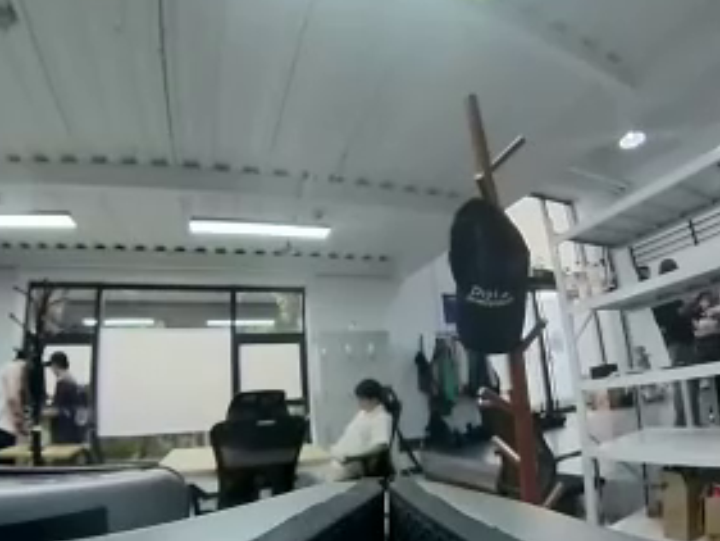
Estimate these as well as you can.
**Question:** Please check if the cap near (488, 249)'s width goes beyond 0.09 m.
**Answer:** Yes

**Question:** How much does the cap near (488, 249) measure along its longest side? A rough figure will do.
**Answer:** 0.26 m

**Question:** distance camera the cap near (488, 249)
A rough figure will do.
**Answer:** 0.64 m

